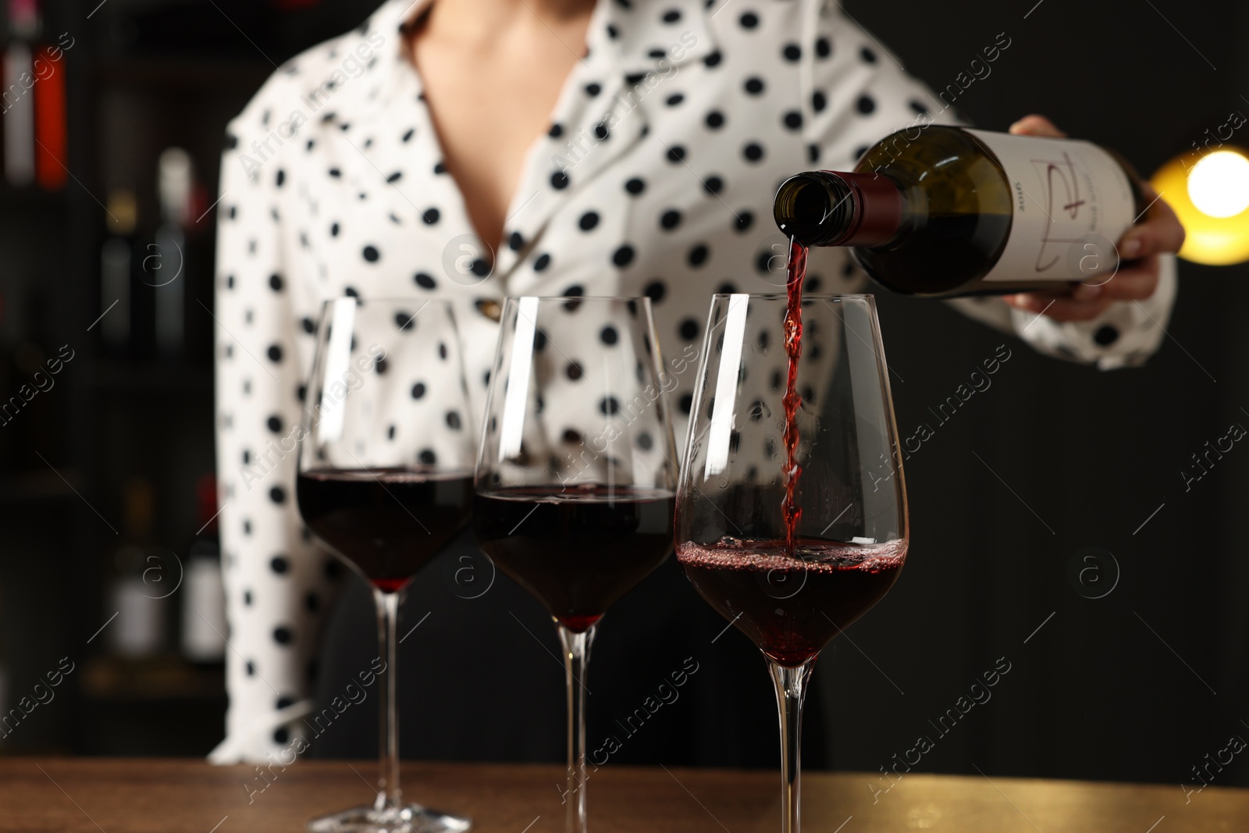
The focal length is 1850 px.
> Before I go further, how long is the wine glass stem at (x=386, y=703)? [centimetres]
10.9 cm
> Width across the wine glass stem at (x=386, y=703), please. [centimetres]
0.9 cm
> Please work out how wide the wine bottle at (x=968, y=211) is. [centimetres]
8.9 cm
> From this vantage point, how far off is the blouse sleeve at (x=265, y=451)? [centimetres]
129.8 cm
